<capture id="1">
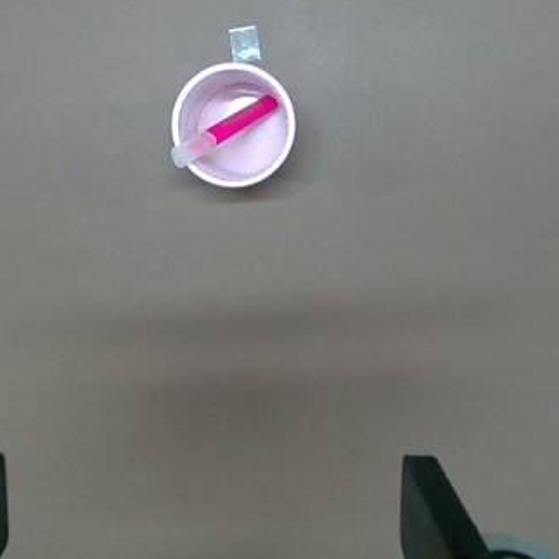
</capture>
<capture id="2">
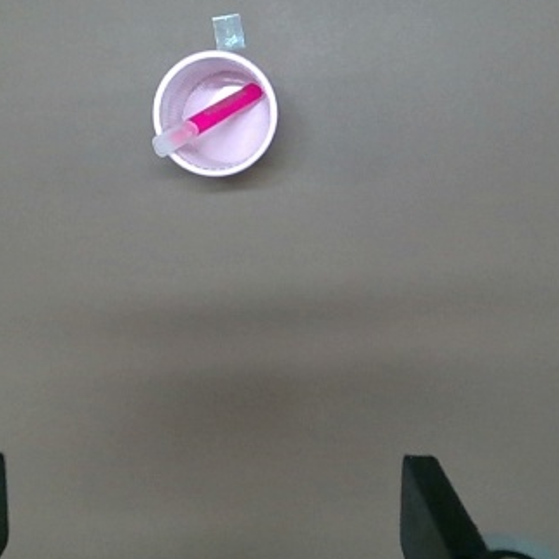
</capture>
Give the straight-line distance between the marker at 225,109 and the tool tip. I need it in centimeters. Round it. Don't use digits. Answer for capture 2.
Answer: thirty-nine centimetres
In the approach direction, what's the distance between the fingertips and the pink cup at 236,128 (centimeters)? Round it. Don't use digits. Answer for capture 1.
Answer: thirty-seven centimetres
